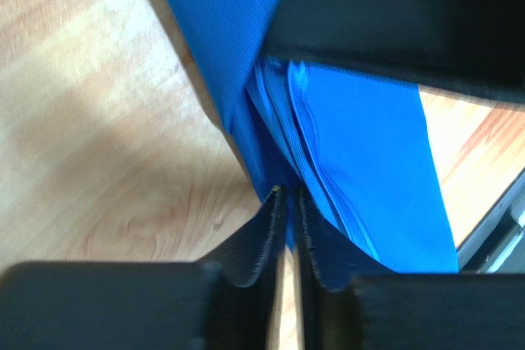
Prompt: What's the approach-axis offset to the cloth near <326, 125> from the fingertips, in metres? Round it.
Response: About 0.02 m

Prompt: Where's the cloth near <326, 125> relative to the claw, left or right?
Response: Right

